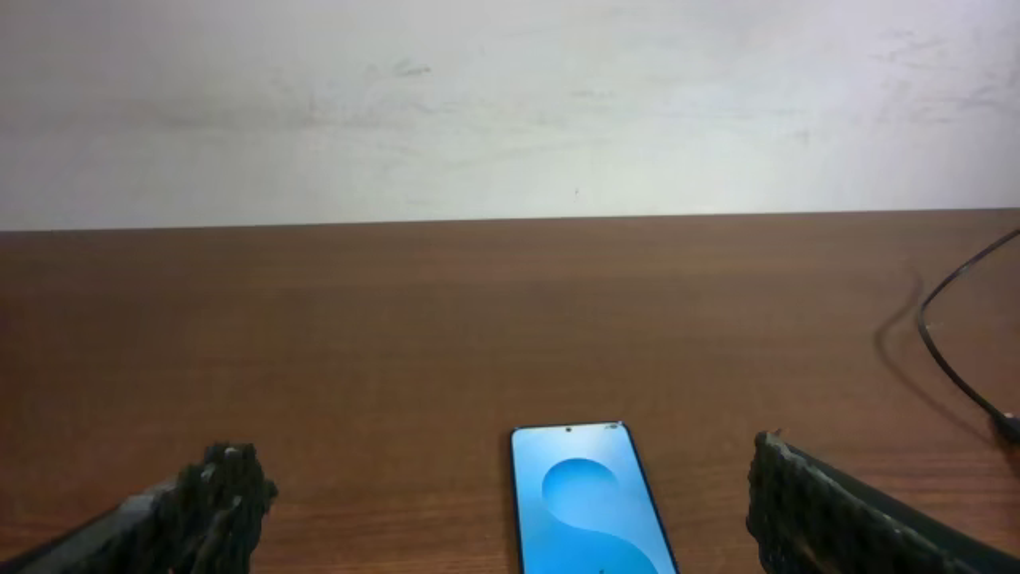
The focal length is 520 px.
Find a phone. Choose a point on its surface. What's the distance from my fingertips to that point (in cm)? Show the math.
Where the fingertips would meet: at (506, 471), depth ≈ 9.5 cm
Phone: at (590, 525), depth ≈ 27.2 cm
Ahead = object depth − fingertip depth = 27.2 − 9.5 = 17.7 cm
Right of the fingertips ≈ 4.3 cm
Down from the fingertips ≈ 9.1 cm
Distance = √(ahead² + right² + down²) = √(17.7² + 4.3² + 9.1²) = 20.4 cm
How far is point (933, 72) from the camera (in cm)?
57.1
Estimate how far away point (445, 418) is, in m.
0.342
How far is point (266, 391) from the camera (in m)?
0.363
